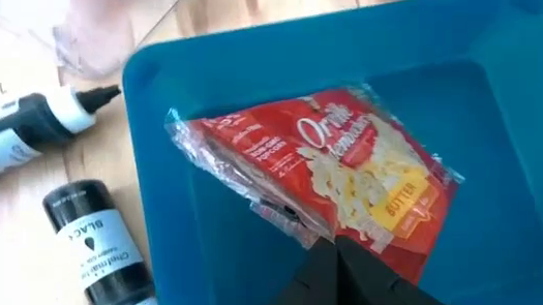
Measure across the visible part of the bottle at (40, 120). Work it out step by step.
Real span ≈ 3.1 cm
Endpoints: (30, 94), (49, 143)
Span in pixels = √((49 - 30)² + (143 - 94)²) = 53 px
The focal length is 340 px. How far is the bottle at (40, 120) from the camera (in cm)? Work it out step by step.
Distance = focal length · real span / span in pixels = 340 · 3.1 / 53 = 19.9 cm
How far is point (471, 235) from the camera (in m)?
0.234
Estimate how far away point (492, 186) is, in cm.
24.1
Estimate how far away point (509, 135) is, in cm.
24.8
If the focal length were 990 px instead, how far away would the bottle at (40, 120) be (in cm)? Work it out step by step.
Distance = focal length · real span / span in pixels = 990 · 3.1 / 53 = 57.9 cm
